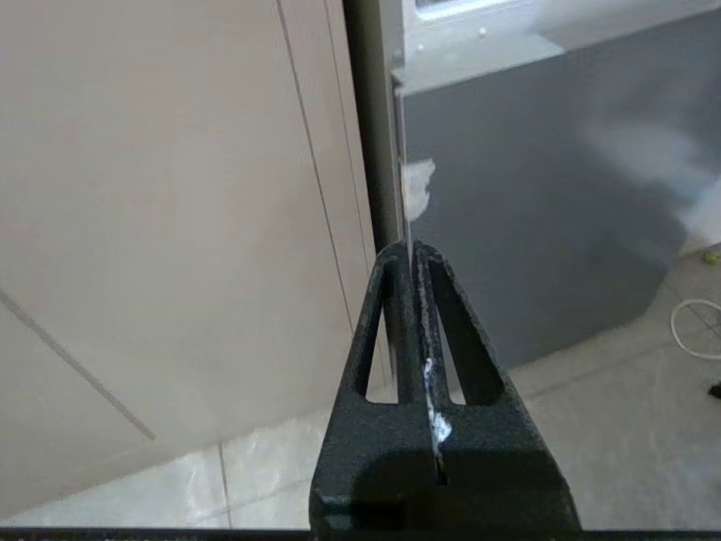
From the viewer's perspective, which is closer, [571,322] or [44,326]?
[44,326]

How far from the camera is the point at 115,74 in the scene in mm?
500

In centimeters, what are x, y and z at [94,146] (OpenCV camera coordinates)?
(-29.7, -13.8, 54.2)

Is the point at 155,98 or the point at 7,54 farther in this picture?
the point at 155,98

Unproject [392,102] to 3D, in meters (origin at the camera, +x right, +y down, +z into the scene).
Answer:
(0.037, -0.195, 0.563)

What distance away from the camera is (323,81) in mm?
583

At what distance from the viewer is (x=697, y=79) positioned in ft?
2.18

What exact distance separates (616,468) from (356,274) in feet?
2.23

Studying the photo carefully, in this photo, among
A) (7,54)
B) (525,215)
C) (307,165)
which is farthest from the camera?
(525,215)

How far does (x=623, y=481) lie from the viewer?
0.95m

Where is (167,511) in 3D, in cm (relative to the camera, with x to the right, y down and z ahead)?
(-40.9, 51.2, 102.1)

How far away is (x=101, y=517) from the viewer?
102.4cm

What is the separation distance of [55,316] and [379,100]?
1.770ft

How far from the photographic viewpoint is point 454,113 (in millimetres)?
574

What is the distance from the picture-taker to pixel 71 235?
0.61 m

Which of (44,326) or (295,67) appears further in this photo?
(44,326)

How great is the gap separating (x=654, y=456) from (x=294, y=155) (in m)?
0.94

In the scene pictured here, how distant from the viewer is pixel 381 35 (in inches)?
21.86

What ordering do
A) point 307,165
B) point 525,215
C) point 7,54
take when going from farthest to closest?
1. point 525,215
2. point 307,165
3. point 7,54

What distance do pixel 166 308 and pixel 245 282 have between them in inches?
4.91

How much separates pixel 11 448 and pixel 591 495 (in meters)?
1.10

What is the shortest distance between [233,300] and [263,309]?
0.198 ft

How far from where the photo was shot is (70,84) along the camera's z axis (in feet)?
1.62
